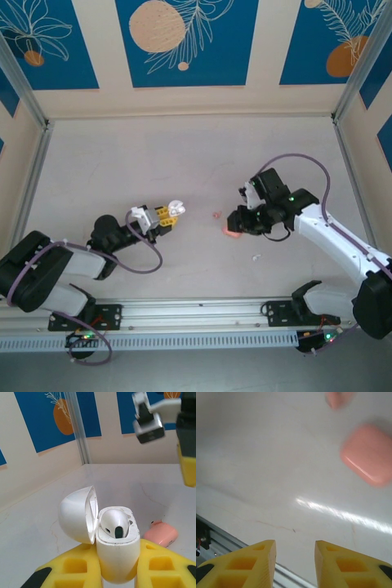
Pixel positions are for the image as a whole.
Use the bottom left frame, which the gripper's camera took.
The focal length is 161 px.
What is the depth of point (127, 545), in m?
0.06
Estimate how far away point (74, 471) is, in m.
0.76
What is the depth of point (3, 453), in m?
0.53
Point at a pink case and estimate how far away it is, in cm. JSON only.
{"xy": [161, 535], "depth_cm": 28.3}
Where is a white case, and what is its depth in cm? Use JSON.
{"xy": [117, 555], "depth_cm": 6.5}
